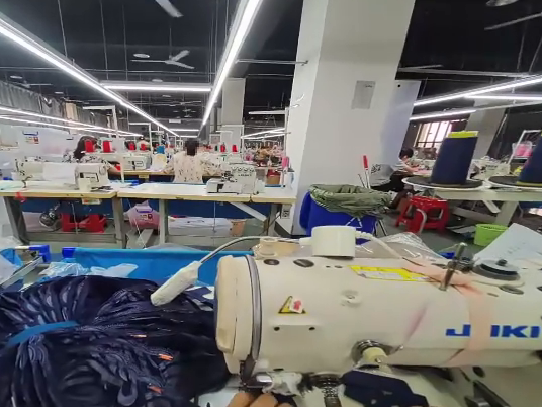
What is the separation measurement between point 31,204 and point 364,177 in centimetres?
283.7

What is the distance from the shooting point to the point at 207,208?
2485 mm

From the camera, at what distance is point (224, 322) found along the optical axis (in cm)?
23.2

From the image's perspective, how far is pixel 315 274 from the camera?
0.880ft

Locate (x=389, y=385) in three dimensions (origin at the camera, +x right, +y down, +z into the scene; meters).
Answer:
(0.149, 0.304, 0.400)

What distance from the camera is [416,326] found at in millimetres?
250

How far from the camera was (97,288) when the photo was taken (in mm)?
440

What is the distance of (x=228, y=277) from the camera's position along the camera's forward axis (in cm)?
24.4

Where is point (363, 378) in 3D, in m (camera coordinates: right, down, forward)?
(0.119, 0.298, 0.404)

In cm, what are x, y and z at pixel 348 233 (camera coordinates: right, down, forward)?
(7.3, 4.0, 33.0)

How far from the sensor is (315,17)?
2695mm

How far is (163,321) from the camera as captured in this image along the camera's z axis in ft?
1.231

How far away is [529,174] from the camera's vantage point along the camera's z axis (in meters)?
0.664
